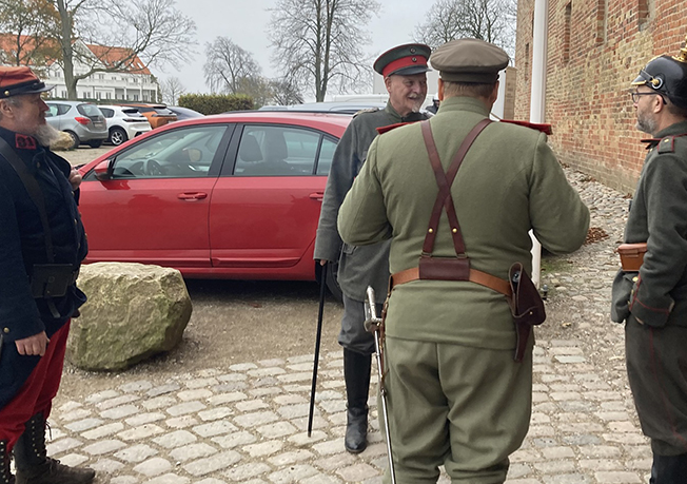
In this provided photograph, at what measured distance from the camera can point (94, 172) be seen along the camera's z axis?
746 centimetres

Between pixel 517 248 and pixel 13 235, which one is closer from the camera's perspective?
pixel 517 248

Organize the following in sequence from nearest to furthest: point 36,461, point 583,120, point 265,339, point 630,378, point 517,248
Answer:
point 517,248, point 630,378, point 36,461, point 265,339, point 583,120

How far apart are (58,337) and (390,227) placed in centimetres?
177

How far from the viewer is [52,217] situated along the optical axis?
360cm

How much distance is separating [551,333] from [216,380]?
8.31ft

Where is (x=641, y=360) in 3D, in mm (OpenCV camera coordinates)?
(1097, 435, 2948)

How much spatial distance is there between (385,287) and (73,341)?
254cm

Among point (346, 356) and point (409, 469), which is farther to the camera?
point (346, 356)

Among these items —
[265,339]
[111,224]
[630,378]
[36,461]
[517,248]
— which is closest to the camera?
[517,248]

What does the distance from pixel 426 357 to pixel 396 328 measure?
0.47 ft

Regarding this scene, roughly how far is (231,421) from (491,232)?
8.55 ft

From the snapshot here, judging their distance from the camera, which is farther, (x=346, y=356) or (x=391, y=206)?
(x=346, y=356)

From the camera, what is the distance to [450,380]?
2490 mm

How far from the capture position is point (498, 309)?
2490 mm

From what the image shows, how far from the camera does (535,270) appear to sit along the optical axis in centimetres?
685

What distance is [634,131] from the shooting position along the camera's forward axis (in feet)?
38.7

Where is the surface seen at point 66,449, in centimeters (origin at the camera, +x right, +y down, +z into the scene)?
(-143, 108, 434)

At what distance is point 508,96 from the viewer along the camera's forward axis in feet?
94.1

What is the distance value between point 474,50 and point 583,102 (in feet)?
44.9

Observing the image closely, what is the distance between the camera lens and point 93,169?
24.5ft

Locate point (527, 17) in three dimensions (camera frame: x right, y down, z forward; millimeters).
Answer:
(5951, -7251, 26502)

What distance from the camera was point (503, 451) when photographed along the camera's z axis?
8.11 ft
